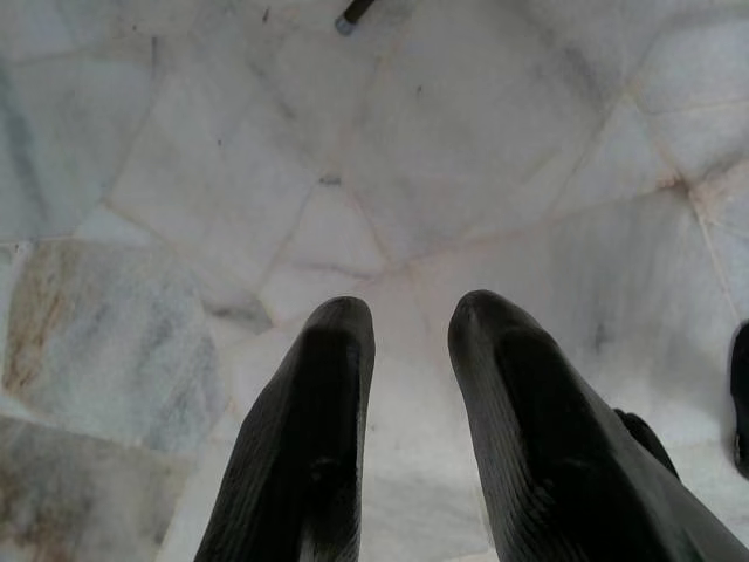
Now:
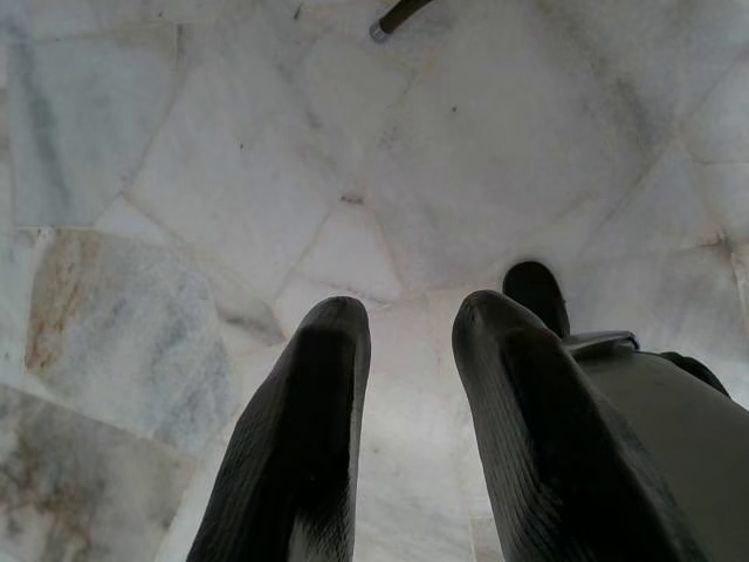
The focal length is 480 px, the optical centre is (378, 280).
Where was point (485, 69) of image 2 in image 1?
[444, 49]
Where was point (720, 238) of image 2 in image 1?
[676, 179]
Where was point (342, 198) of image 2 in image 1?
[320, 181]
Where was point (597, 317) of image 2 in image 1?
[574, 268]
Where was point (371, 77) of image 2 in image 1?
[339, 66]
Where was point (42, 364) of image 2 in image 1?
[22, 383]
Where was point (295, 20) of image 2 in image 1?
[264, 22]
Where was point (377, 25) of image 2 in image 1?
[341, 17]
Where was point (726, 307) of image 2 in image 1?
[692, 244]
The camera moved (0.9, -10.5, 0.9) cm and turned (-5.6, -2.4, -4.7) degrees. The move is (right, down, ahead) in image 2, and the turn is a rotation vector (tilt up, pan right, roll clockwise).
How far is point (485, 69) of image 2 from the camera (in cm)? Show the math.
In image 1: (444, 49)
Lens distortion: small
Without the rotation = (444, 49) rotated by (5.6, 2.4, 4.7) degrees = (491, -6)
Parallax in y = -6 - 69 = -75 px
Pixels from centre = -6 - 280 = -286 px
Depth = (focal length * move down - pixels from centre * move ahead) / parallax = (480 * (-10.5) - (-286) * 0.9) / (-75) = (-5040 - (-257.4)) / (-75) = -4782.6 / (-75) = 63.8 cm
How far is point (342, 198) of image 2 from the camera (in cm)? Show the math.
In image 1: (320, 181)
Lens distortion: small
Without the rotation = (320, 181) rotated by (5.6, 2.4, 4.7) degrees = (349, 128)
Parallax in y = 128 - 198 = -70 px
Pixels from centre = 128 - 280 = -152 px
Depth = (focal length * move down - pixels from centre * move ahead) / parallax = (480 * (-10.5) - (-152) * 0.9) / (-70) = (-5040 - (-136.8)) / (-70) = -4903.2 / (-70) = 70.0 cm
